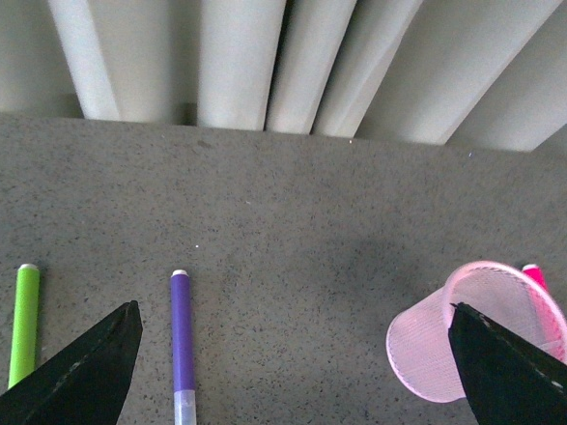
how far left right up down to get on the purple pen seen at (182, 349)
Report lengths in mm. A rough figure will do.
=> 67 to the left, then 152 down
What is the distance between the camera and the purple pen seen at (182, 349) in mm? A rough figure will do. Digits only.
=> 295
